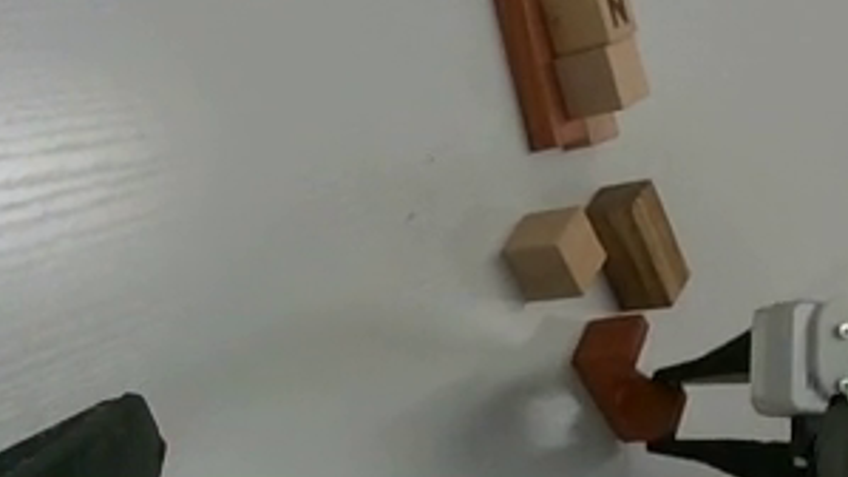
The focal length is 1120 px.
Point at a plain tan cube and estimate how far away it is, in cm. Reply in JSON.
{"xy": [551, 251], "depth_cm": 48.0}
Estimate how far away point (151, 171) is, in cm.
34.5
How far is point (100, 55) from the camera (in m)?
0.333
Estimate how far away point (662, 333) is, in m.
0.603
